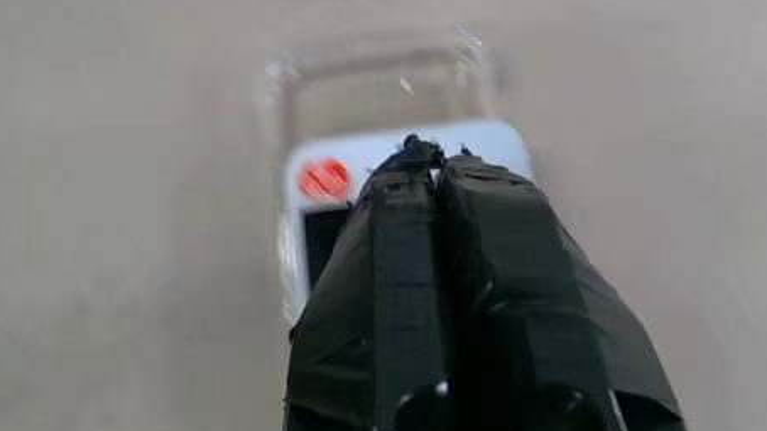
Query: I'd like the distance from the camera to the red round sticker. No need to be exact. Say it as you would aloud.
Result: fifteen centimetres
